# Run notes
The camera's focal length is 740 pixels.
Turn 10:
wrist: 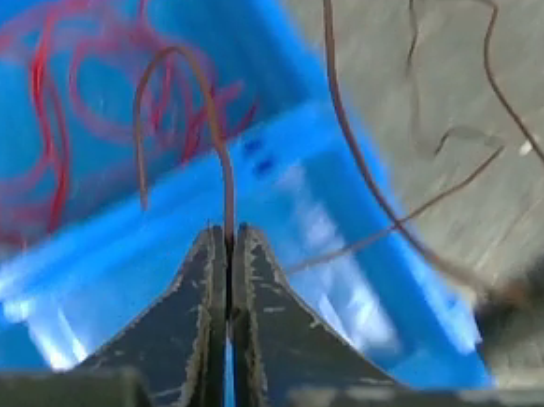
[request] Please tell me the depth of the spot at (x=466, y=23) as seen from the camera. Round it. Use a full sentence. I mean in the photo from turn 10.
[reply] The range from the camera to the spot at (x=466, y=23) is 46cm.
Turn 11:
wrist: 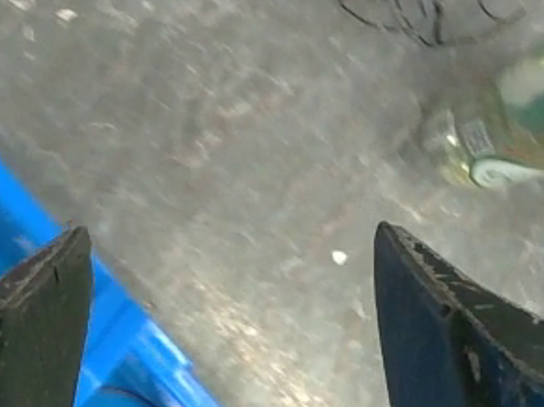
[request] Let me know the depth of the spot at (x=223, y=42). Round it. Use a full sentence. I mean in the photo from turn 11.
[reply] The range from the camera to the spot at (x=223, y=42) is 42cm.
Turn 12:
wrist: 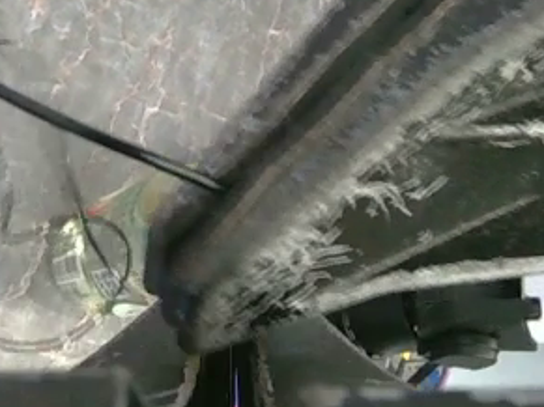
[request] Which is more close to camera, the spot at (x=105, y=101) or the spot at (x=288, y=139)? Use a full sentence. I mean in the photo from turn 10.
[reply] For the spot at (x=105, y=101) versus the spot at (x=288, y=139), closer to the camera is the spot at (x=288, y=139).
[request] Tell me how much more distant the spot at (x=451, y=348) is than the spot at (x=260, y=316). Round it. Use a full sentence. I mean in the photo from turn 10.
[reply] Relative to the camera, the spot at (x=451, y=348) is deeper than the spot at (x=260, y=316) by 29cm.
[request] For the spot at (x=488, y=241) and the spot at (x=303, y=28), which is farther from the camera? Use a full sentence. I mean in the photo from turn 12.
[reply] Ranking the spot at (x=488, y=241) and the spot at (x=303, y=28) by depth, the farther comes out as the spot at (x=303, y=28).
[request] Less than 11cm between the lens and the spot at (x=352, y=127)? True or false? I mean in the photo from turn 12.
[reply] True.
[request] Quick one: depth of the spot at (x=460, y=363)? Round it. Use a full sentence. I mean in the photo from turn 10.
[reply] Relative to the camera, the spot at (x=460, y=363) sits at a depth of 39cm.
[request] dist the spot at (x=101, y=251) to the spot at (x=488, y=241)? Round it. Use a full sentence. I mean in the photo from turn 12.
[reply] A string stretched from the spot at (x=101, y=251) to the spot at (x=488, y=241) would measure 35cm.
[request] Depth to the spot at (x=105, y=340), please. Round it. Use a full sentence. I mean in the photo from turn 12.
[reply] By my estimate, the spot at (x=105, y=340) is 9cm from the camera.
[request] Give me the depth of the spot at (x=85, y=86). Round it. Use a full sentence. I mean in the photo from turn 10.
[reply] By my estimate, the spot at (x=85, y=86) is 42cm from the camera.
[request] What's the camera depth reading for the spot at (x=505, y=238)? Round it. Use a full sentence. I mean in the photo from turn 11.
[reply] The distance between the lens and the spot at (x=505, y=238) is 46cm.
